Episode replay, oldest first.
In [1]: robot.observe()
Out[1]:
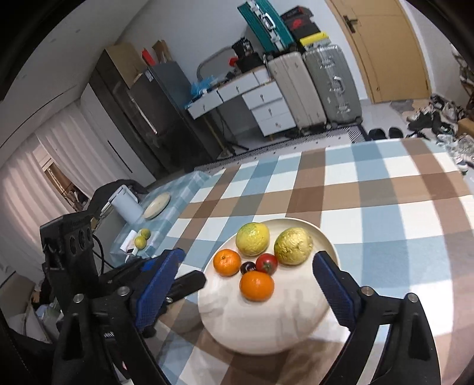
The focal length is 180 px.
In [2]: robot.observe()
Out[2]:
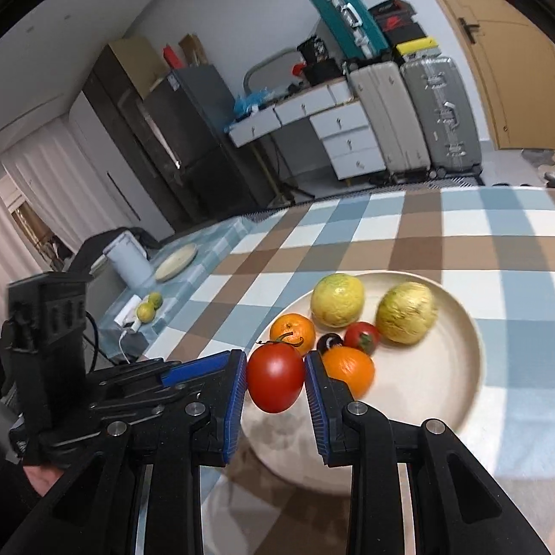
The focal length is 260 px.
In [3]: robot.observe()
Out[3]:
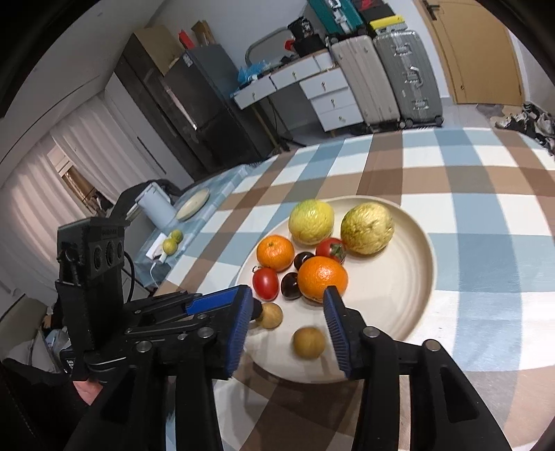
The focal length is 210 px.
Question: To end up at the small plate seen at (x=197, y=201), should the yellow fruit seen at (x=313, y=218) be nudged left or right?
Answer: left

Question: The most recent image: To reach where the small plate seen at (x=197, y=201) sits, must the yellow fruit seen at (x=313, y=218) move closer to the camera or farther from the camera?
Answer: farther

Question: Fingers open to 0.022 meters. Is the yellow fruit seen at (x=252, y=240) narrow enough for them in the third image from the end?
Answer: no

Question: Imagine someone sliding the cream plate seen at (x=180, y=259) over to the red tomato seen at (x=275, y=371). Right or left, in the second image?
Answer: right

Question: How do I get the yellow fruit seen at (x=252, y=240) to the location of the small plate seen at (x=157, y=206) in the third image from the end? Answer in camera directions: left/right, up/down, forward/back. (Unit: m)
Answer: left 0.490 meters / up 0.040 meters / forward 0.656 meters

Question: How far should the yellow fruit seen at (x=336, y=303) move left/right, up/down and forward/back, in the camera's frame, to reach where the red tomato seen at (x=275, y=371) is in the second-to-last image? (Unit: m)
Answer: left 0.053 meters / down 0.026 meters / back 0.109 meters

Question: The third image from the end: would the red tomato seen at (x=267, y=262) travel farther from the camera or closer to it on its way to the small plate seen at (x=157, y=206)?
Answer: farther

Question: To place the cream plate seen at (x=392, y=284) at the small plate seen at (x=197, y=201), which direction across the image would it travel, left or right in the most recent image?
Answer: left

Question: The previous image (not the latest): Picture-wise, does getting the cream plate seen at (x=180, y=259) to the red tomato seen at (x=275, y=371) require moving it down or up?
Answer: down

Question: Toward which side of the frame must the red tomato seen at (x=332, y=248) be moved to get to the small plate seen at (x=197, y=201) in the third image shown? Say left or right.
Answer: left

